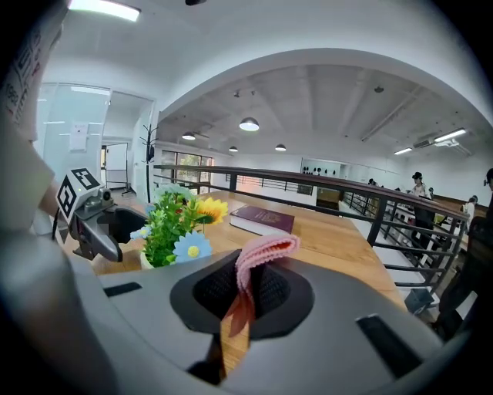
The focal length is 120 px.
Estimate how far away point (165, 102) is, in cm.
166.9
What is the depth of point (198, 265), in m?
0.070
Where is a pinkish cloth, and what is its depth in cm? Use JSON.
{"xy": [260, 250], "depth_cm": 7.6}
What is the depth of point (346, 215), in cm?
67.8
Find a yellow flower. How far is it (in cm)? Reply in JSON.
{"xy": [212, 209], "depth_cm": 19.3}
